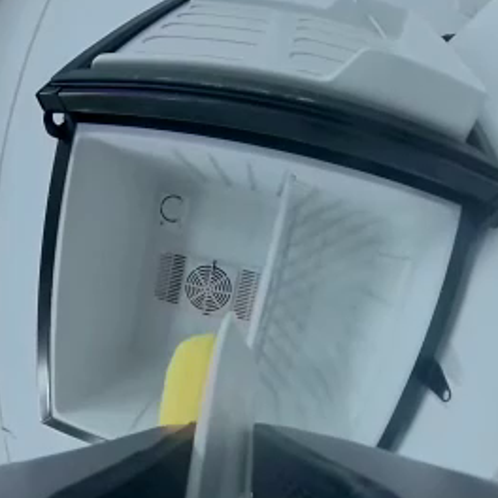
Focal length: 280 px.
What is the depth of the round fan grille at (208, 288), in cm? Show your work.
Actual size: about 8.3 cm
Edge pixels: (208, 265), (208, 312)
Size in the image = 312 - 265 = 47 px
Depth = focal length * actual size / size in the image = 280 * 8.3 / 47 = 49.4 cm
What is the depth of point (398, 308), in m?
0.319
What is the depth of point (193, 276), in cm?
49.0
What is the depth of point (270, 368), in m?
0.509
